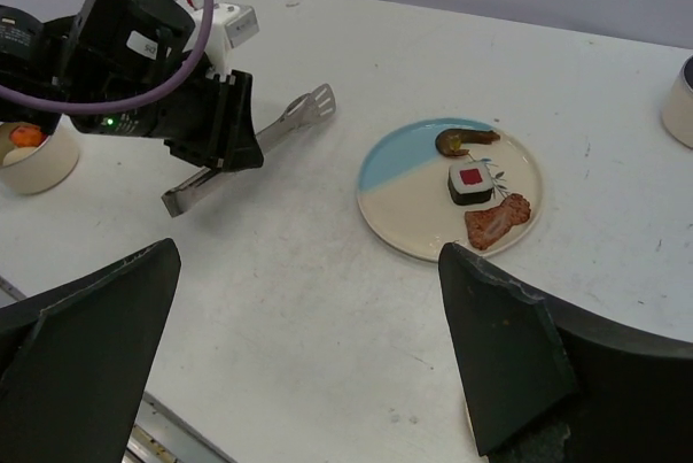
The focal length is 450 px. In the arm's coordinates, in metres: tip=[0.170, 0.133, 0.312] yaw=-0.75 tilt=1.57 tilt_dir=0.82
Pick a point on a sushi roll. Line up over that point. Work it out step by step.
Sushi roll: at (469, 178)
Spot straight below the gripper: (384, 444)
Error right in the picture ≈ 0.114 m
Error up in the picture ≈ 0.249 m
Picture right, in the arm's axes = (cos(yaw), sin(yaw)) = (cos(-0.75), sin(-0.75)) = (0.732, -0.682)
Picture up, in the arm's axes = (-sin(yaw), cos(yaw)) = (0.682, 0.732)
Move = error right × picture right + error up × picture up = 0.114 × (0.732, -0.682) + 0.249 × (0.682, 0.732) = (0.253, 0.105) m
Goal = tip + move = (0.170, 0.133) + (0.253, 0.105) = (0.423, 0.238) m
Length of the move = √(0.253² + 0.105²) = 0.274 m
Lined up already (within 0.02 m)? 0.274 ≥ 0.02, so no
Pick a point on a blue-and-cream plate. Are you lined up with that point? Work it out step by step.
Blue-and-cream plate: at (406, 205)
Spot straight below the gripper: (384, 444)
Error right in the picture ≈ 0.044 m
Error up in the picture ≈ 0.243 m
Picture right, in the arm's axes = (cos(yaw), sin(yaw)) = (cos(-0.75), sin(-0.75)) = (0.732, -0.682)
Picture up, in the arm's axes = (-sin(yaw), cos(yaw)) = (0.682, 0.732)
Move = error right × picture right + error up × picture up = 0.044 × (0.732, -0.682) + 0.243 × (0.682, 0.732) = (0.198, 0.148) m
Goal = tip + move = (0.170, 0.133) + (0.198, 0.148) = (0.368, 0.281) m
Length of the move = √(0.198² + 0.148²) = 0.247 m
Lined up (within 0.02 m)? 0.247 ≥ 0.02, so no
